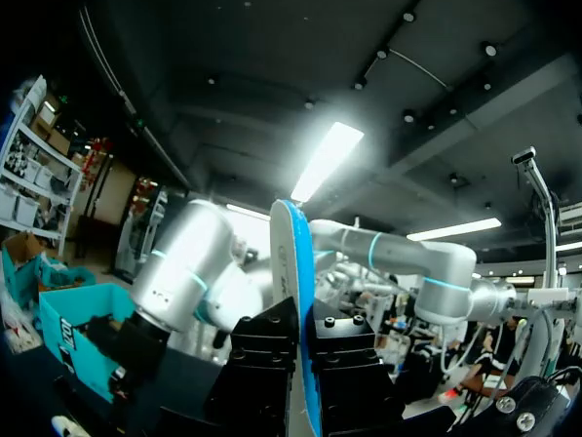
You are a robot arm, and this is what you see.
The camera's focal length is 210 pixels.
Question: Taking 1m as the threshold, is the spot at pixel (323, 159) beyond it from the camera?
Answer: Yep

Question: Please determine how far apart the spot at pixel (369, 184) and the spot at pixel (323, 159) are. (Unit: m) Reply in plain English.
Answer: Around 1.3m.

Question: At what distance from the camera does the spot at pixel (223, 326) appear in m? Reply in plain English.
Answer: About 0.3m from the camera.

